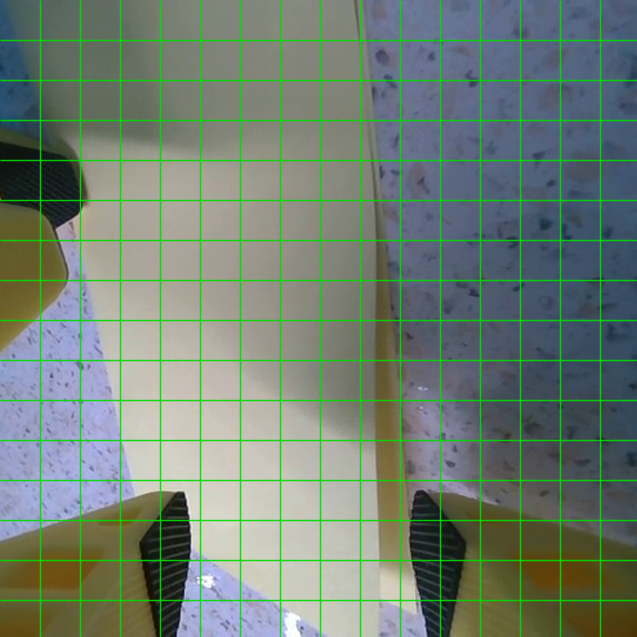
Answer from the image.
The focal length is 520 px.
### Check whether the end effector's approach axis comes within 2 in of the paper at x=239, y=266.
Yep

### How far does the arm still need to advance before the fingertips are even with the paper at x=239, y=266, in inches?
About 1.6 in

